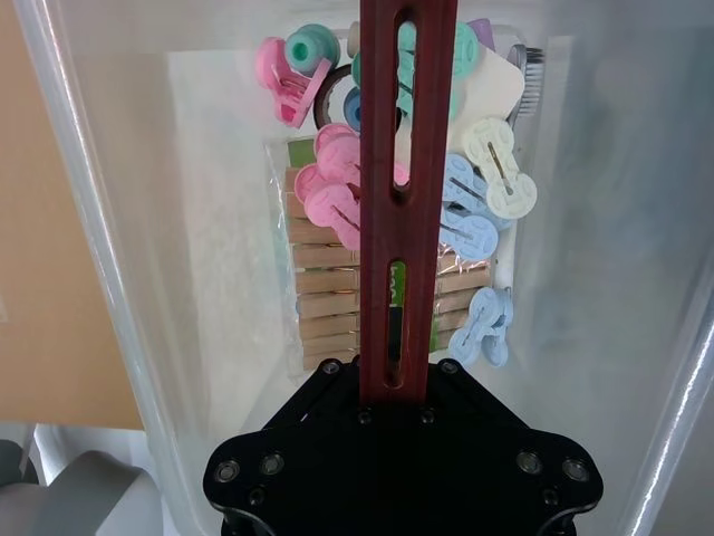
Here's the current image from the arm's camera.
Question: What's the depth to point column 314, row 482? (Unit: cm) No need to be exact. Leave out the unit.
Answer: 11

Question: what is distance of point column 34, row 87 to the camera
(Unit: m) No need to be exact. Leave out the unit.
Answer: 0.38

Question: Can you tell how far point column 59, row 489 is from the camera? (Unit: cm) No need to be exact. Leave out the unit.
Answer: 51

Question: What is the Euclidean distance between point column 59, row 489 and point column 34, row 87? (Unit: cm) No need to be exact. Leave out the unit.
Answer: 44

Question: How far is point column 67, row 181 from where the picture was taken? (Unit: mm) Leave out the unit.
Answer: 406

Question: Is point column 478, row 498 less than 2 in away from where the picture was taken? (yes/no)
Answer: no

